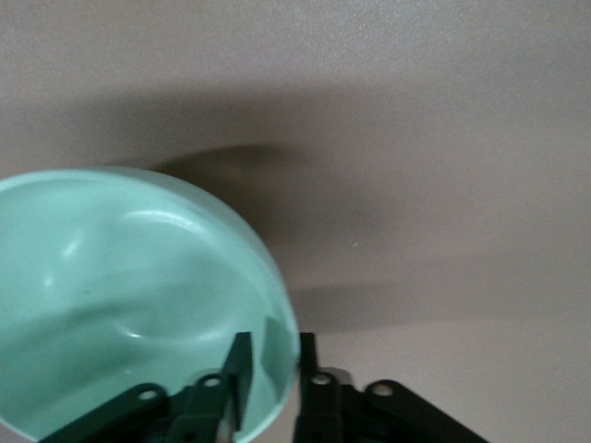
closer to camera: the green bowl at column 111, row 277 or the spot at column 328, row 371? The spot at column 328, row 371.
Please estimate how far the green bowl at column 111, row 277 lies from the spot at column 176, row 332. 4.1 centimeters.
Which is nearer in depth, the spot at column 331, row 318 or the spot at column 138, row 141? The spot at column 138, row 141.
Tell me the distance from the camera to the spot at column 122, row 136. 15.1 centimeters.
